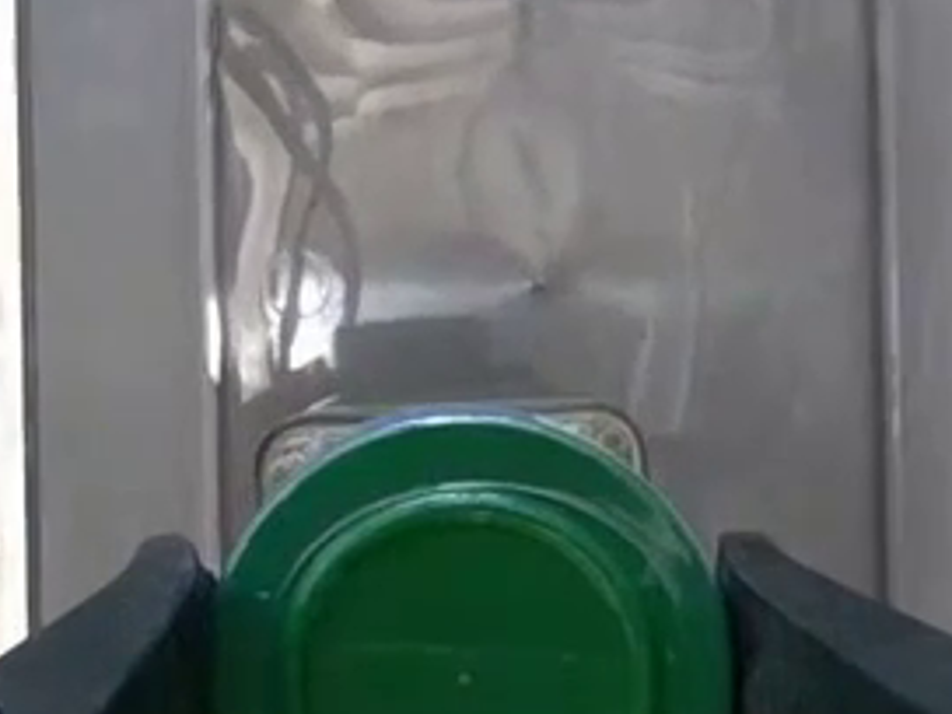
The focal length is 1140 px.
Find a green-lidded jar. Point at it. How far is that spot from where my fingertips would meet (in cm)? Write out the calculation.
Where the fingertips would meet: at (454, 598), depth ≈ 11.0 cm
Green-lidded jar: at (474, 656), depth ≈ 9.3 cm
Ahead = object depth − fingertip depth = 9.3 − 11.0 = -1.7 cm
Right of the fingertips ≈ 0.0 cm
Down from the fingertips ≈ 0.2 cm
Total distance = √(ahead² + right² + down²) = √((-1.7)² + 0.0² + 0.2²) = 1.7 cm
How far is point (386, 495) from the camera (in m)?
0.096
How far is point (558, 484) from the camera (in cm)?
9.6
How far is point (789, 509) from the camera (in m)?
0.204
